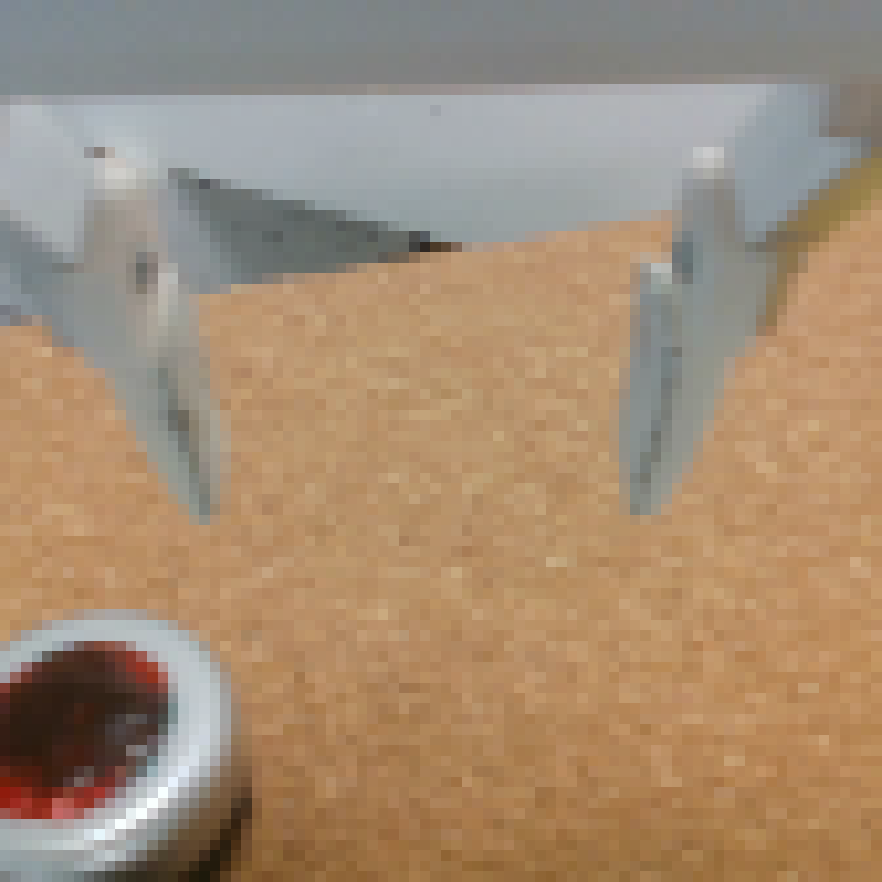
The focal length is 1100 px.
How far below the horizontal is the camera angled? 44°.
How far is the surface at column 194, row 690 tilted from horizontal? 6°.
